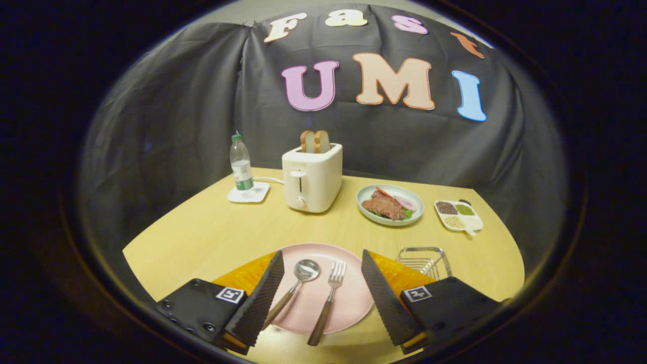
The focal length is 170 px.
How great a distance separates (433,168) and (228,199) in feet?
2.821

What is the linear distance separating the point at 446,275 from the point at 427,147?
60.9 centimetres

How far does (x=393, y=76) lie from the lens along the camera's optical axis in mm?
508

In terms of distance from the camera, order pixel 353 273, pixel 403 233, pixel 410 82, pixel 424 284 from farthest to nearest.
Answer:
pixel 410 82 > pixel 403 233 > pixel 353 273 > pixel 424 284

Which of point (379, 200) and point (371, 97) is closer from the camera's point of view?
point (379, 200)

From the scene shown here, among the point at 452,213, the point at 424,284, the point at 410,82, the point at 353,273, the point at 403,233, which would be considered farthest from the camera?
the point at 410,82

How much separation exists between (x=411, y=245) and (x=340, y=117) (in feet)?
2.077

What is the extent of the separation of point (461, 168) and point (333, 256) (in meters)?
0.746

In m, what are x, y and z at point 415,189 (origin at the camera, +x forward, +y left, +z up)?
(0.565, -0.337, -0.004)

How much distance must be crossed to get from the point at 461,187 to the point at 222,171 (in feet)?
4.257

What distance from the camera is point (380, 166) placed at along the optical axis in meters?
0.726

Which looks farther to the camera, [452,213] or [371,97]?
[371,97]

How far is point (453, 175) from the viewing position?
0.624 metres

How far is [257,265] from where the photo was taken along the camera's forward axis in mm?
108

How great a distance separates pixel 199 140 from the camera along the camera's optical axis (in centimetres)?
64.7

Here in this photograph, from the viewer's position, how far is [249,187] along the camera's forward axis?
497 millimetres

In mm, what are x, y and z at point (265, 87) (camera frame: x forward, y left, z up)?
(668, 326, 612)

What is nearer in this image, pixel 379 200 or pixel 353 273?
pixel 353 273

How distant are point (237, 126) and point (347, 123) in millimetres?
631

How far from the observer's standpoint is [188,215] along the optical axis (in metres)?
0.384

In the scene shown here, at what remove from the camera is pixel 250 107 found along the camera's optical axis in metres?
0.740

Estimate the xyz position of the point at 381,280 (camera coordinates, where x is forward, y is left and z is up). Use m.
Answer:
(0.090, -0.037, -0.070)

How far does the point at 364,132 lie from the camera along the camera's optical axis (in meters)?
0.676
